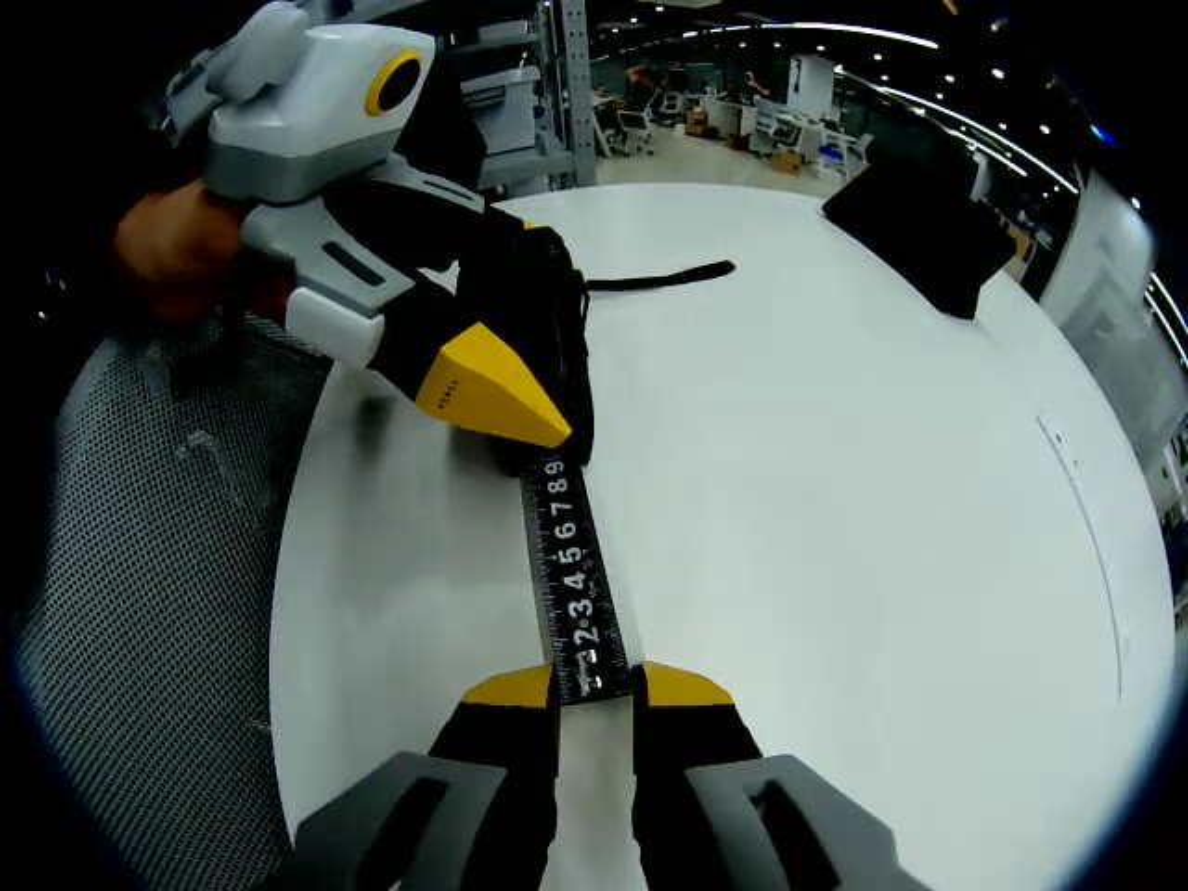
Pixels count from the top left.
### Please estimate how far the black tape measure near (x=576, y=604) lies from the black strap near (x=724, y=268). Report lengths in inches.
About 10.4 in

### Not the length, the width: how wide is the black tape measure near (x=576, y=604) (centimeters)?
About 2.2 cm

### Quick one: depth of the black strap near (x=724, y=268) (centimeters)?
About 26.0 cm

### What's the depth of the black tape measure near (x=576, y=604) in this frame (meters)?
About 0.116 m

